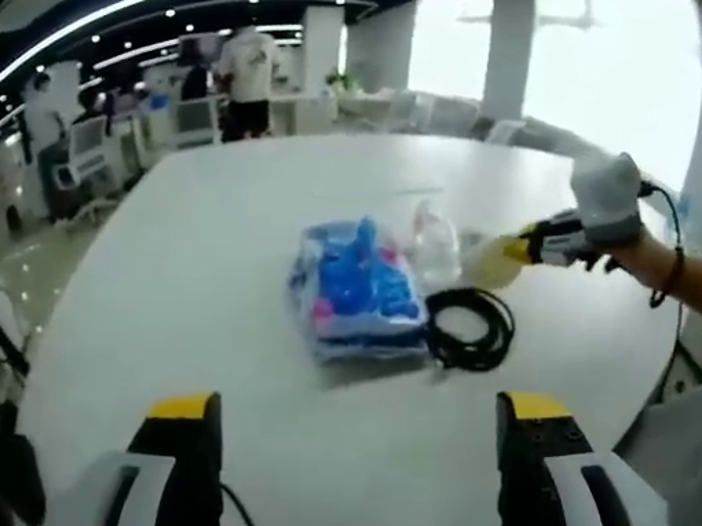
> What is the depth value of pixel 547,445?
2.5 inches
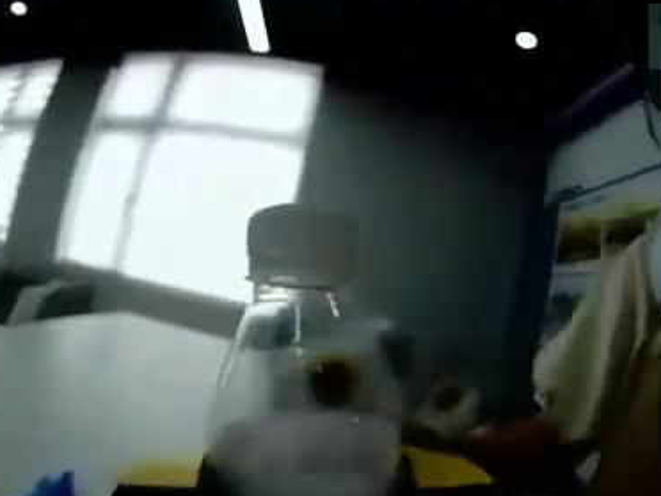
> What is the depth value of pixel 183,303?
91.0 inches
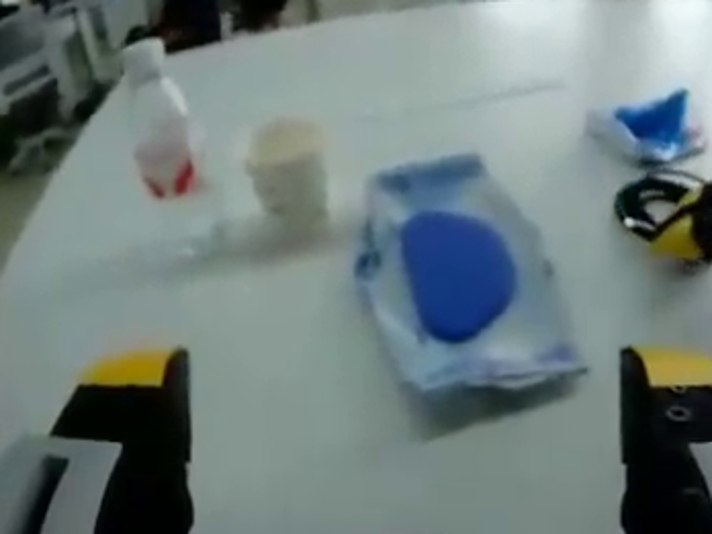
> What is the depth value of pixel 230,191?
16.6 inches
